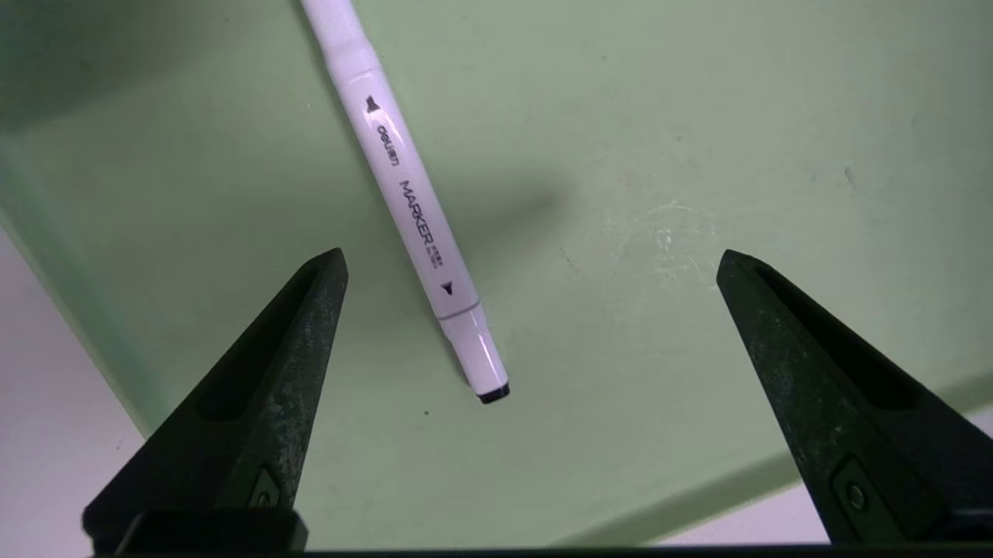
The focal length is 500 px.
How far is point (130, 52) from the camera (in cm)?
15.3
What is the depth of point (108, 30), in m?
0.15
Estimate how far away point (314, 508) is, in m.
0.20
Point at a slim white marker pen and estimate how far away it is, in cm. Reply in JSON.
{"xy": [350, 56], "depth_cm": 14.7}
